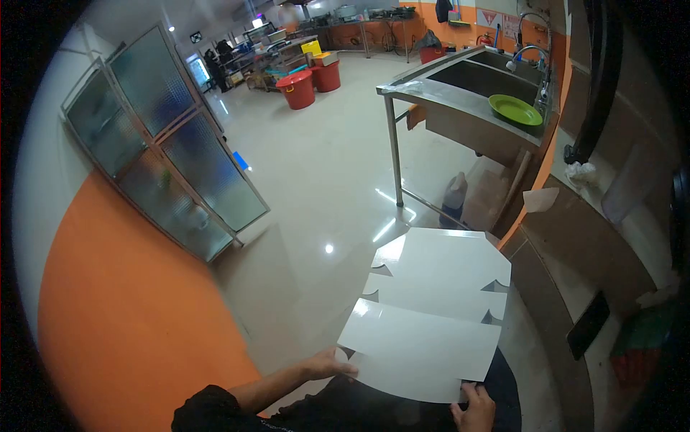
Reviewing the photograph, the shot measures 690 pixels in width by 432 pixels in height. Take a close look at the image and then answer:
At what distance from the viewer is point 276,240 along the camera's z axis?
5.080ft

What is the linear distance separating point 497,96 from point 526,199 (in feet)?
1.720

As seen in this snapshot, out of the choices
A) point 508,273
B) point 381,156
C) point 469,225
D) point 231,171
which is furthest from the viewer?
point 381,156

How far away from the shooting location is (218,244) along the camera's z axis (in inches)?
54.93

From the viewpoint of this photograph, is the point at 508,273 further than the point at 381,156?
No

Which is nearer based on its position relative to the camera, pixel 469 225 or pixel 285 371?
pixel 285 371

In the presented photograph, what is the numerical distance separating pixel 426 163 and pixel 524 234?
1.447 m

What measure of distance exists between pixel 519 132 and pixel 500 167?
114.6 cm

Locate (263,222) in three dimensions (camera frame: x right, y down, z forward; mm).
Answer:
(-668, 26, 1599)

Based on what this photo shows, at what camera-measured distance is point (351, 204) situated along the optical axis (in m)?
1.760

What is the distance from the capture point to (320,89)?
2.698m

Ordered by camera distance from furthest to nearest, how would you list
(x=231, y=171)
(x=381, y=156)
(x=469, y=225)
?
(x=381, y=156), (x=231, y=171), (x=469, y=225)

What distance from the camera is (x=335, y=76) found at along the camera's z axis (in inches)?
101.99

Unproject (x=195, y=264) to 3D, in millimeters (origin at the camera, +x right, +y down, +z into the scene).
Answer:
(-958, 275, 1097)

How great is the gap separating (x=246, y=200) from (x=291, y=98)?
1.793 meters

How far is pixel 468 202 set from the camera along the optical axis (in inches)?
40.94

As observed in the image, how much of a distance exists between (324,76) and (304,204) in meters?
1.968

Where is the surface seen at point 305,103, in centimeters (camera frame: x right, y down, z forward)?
(-56.8, -148.6, 250.1)

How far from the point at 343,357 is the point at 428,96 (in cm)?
84.4

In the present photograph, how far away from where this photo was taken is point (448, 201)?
44.47 inches

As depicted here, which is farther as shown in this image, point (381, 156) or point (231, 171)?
point (381, 156)

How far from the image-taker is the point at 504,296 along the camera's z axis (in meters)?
0.310

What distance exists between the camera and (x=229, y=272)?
4.465ft
